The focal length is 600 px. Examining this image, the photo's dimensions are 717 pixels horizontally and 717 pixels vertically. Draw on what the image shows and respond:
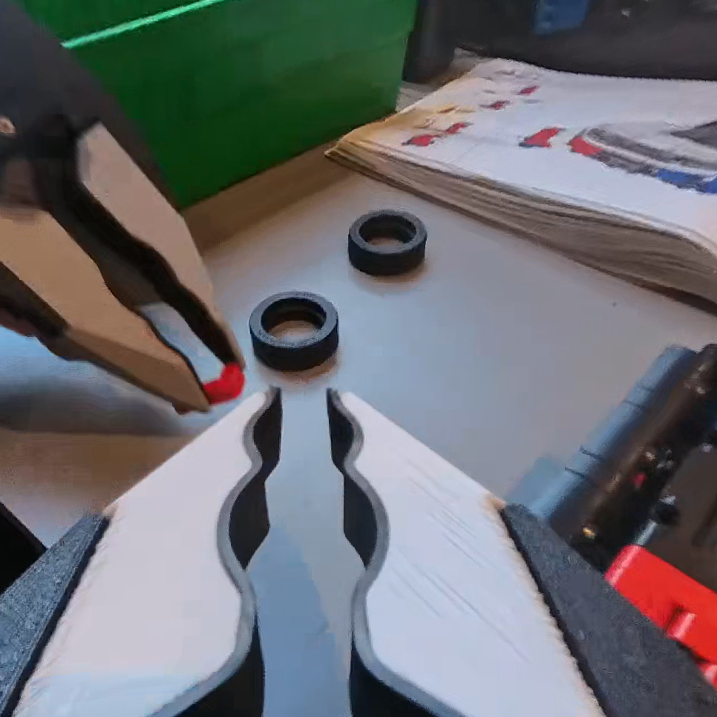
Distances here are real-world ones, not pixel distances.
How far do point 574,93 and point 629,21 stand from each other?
66 mm

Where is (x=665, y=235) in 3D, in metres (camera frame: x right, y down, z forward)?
(0.144, -0.054, 0.313)

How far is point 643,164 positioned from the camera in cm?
36.5

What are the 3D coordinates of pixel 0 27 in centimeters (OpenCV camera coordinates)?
(-11.5, -10.2, 20.2)

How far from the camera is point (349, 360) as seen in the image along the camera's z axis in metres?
0.288

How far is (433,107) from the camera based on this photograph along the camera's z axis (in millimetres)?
464

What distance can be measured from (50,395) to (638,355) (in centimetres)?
27.4

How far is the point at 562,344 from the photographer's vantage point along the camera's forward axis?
0.297 m

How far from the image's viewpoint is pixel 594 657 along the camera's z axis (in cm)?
7.0

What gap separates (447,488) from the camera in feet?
0.331

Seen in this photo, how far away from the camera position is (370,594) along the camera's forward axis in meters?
0.077

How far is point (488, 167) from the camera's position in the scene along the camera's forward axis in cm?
37.6

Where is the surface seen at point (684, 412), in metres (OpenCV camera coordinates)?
(0.090, 0.017, 0.174)

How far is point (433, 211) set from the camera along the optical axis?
382 millimetres
